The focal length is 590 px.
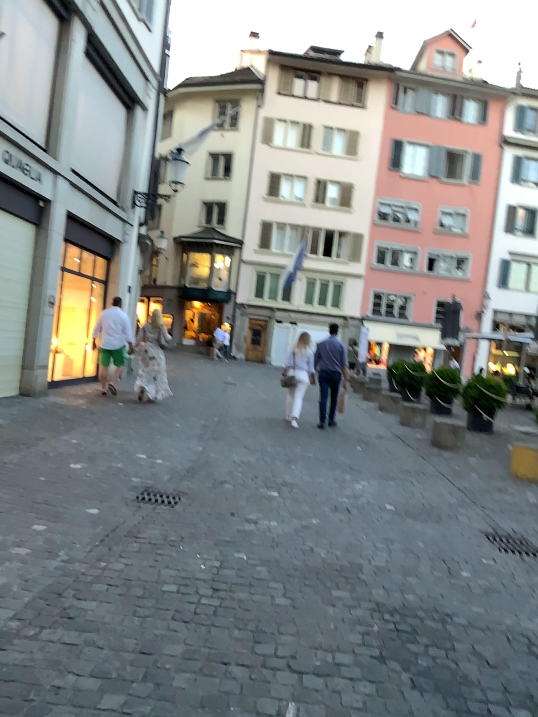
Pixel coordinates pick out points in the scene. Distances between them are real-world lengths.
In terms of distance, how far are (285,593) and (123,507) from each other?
176 centimetres

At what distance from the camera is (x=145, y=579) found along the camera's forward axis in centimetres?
323

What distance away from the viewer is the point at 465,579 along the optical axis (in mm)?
3863

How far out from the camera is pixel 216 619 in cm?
285

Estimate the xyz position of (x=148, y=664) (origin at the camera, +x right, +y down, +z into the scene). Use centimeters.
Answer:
(-49, 128, 243)

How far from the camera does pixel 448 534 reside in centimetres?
486

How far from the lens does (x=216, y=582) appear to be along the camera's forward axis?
3.28m

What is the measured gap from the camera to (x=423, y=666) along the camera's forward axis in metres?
2.64

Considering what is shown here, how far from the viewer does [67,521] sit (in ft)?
13.3

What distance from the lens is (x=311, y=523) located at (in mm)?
4594

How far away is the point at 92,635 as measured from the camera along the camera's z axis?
2.60 m

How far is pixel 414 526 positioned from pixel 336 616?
2087 mm

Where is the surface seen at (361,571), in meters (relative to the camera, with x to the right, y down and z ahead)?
(0.59, 1.38, 3.72)

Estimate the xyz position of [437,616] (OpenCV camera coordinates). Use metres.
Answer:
(0.91, 1.43, 3.20)
